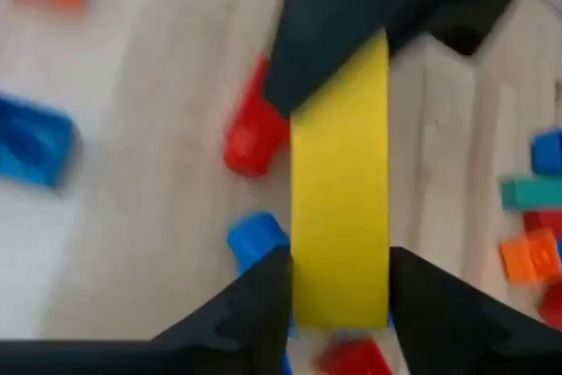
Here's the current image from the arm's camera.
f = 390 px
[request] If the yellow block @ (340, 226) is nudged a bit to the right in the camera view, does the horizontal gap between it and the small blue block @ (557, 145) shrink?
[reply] Yes.
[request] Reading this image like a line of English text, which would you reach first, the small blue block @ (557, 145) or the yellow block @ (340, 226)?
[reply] The yellow block.
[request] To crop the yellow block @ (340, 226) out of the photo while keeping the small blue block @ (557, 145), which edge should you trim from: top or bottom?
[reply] Bottom.
